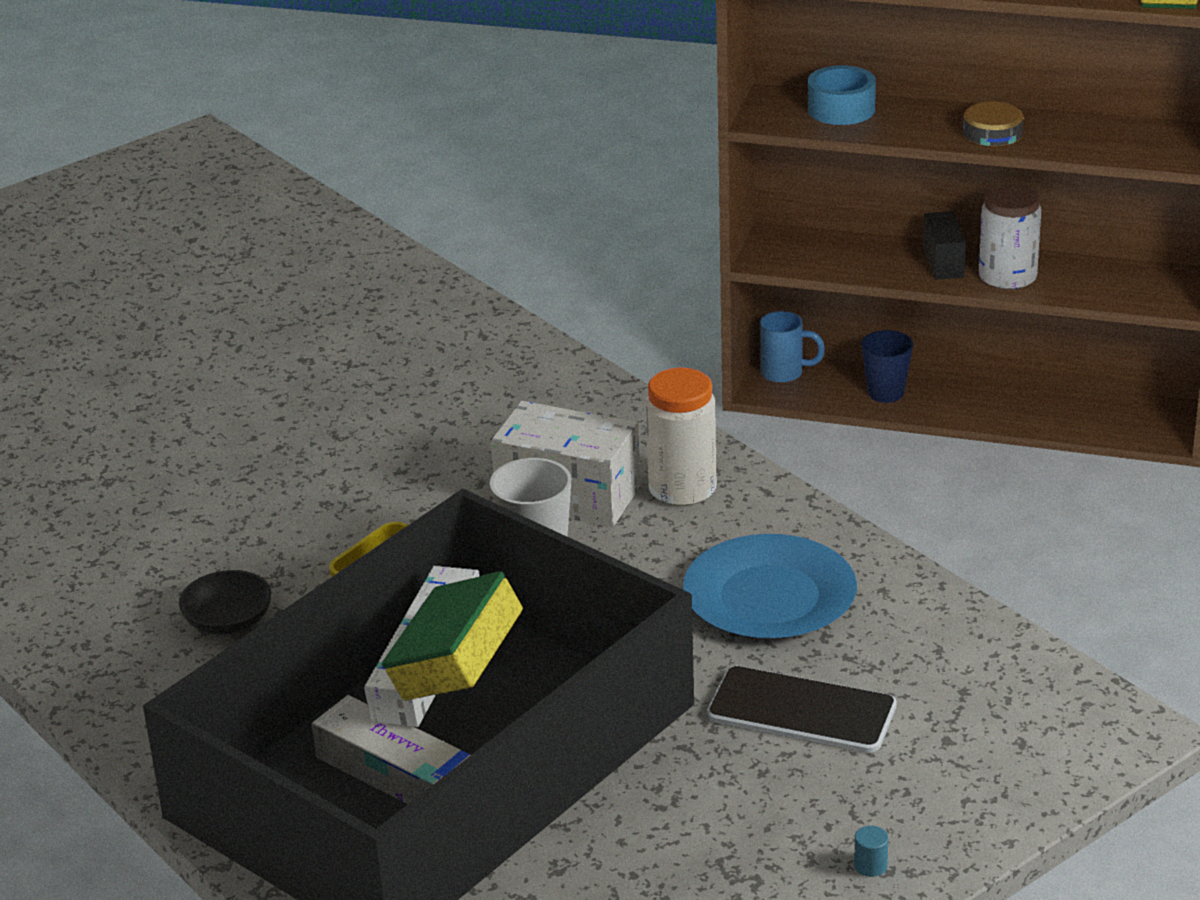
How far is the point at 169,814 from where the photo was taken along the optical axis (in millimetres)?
2103

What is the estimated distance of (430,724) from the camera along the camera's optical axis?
2195mm

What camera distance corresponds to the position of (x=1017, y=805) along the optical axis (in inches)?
82.09

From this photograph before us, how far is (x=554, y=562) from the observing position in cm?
223.1

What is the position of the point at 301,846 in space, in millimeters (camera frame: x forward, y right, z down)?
(1983, -231, 307)

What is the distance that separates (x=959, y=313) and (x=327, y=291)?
56.88 inches

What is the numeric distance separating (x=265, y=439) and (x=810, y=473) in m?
1.432

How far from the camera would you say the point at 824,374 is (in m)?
4.057

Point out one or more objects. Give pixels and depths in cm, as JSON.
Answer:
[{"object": "bowl", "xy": [225, 601], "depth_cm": 235.0}, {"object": "jar", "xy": [681, 436], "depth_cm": 240.5}]

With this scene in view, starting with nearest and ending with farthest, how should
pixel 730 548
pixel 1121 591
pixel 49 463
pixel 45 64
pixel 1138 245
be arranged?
pixel 730 548, pixel 49 463, pixel 1121 591, pixel 1138 245, pixel 45 64

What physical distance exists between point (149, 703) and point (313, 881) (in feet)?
0.652

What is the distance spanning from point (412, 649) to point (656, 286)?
2317 millimetres

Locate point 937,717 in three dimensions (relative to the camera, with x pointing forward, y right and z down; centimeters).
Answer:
(218.1, 28.8, 22.8)

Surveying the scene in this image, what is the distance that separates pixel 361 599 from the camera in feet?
7.248

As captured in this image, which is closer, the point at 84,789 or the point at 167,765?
the point at 167,765

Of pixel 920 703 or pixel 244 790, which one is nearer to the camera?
pixel 244 790

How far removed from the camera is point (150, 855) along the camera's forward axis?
3.210 meters

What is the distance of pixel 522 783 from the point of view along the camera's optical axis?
2.035m
